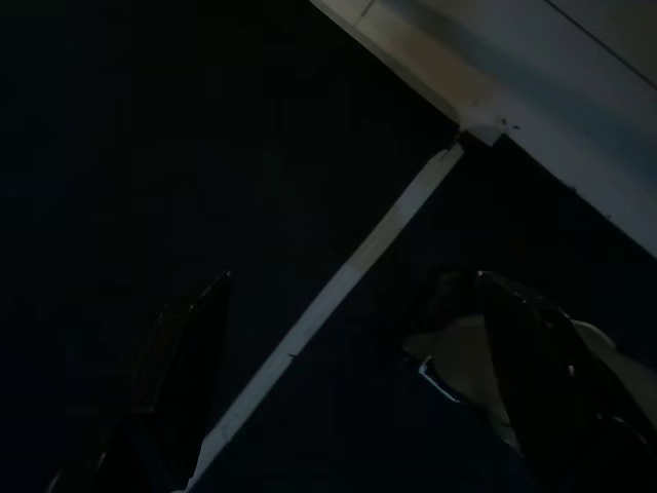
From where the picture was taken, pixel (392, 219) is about 670 millimetres away.
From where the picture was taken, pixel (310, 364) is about 716 millimetres away.
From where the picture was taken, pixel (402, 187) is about 659 millimetres away.
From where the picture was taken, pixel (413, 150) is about 649 millimetres away.
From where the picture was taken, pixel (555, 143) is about 624 millimetres away.
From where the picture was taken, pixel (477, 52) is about 621 millimetres away.
